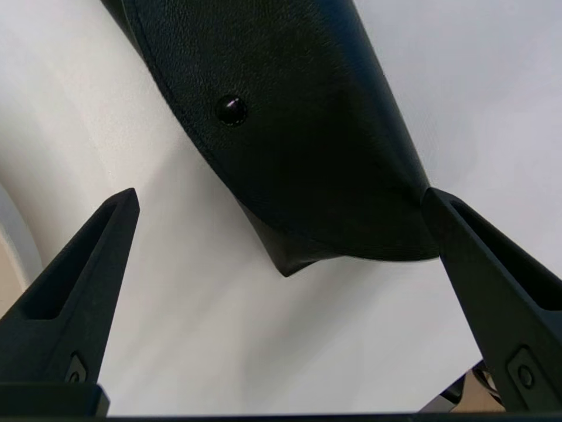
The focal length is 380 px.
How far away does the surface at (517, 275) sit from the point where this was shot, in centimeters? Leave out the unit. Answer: 9.0
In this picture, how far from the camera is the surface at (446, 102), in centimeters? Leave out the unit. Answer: 16.0
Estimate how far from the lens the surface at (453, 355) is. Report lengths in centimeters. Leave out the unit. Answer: 21.7
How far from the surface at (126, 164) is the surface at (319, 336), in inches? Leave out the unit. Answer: 5.1
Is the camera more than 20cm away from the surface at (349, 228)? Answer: Nope.
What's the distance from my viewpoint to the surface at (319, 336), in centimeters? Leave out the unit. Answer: 20.2
